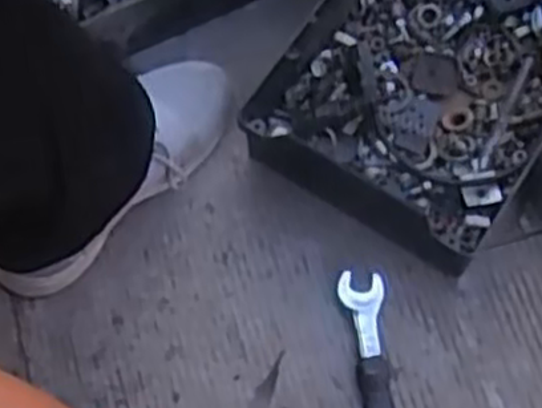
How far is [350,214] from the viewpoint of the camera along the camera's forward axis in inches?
30.99

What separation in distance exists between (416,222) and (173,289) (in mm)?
208

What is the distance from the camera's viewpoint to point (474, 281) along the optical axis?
76.9 centimetres

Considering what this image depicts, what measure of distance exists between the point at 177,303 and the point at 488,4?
1.248 feet

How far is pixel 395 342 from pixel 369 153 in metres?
0.157

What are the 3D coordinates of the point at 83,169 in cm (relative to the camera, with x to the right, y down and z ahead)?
(-13.4, -2.4, 66.2)

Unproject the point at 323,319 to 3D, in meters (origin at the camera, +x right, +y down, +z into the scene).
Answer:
(0.043, 0.094, 0.753)

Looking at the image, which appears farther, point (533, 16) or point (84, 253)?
point (533, 16)

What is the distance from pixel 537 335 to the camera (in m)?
0.752

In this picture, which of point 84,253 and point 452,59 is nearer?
point 84,253

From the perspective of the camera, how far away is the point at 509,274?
2.526 feet

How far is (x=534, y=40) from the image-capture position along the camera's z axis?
2.735 feet

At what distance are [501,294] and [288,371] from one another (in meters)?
0.186

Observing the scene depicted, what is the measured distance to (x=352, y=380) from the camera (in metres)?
0.737

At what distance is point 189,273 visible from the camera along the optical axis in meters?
0.768

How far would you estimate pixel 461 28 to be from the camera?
0.841m

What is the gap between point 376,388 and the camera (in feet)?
2.360

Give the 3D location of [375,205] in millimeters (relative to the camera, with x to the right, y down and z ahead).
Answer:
(87, 2, 784)

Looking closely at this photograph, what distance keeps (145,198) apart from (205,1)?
186 mm

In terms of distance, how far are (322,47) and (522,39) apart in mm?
177
